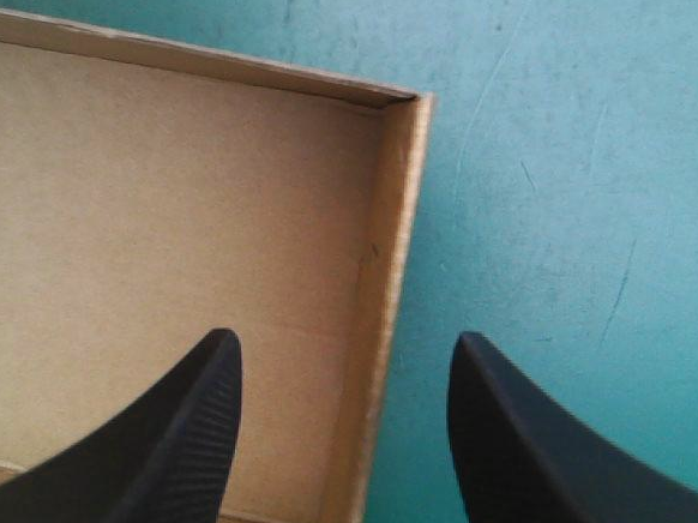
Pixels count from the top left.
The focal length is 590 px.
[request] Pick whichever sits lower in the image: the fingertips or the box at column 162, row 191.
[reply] The fingertips are lower in the image.
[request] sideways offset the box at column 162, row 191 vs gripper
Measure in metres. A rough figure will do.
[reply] It comes to 0.07 metres left.
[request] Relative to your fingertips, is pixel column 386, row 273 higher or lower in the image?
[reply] In the image, pixel column 386, row 273 appears higher than the fingertips.
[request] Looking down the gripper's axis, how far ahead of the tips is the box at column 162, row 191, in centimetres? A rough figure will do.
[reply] 12 centimetres ahead.
